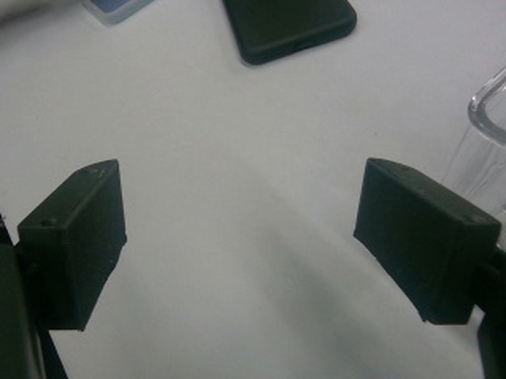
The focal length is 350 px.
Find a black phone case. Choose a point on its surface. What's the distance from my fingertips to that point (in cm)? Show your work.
Where the fingertips would meet: pixel (244, 208), depth ≈ 11.2 cm
Black phone case: pixel (281, 26), depth ≈ 22.9 cm
Forward = object depth - fingertip depth = 22.9 - 11.2 = 11.7 cm
Right of the fingertips ≈ 3.4 cm
Down from the fingertips ≈ -11.5 cm
Distance = √(forward² + right² + down²) = √(11.7² + 3.4² + (-11.5)²) = 16.8 cm
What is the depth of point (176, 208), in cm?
18.6
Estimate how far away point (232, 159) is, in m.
0.194
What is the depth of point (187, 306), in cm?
15.6
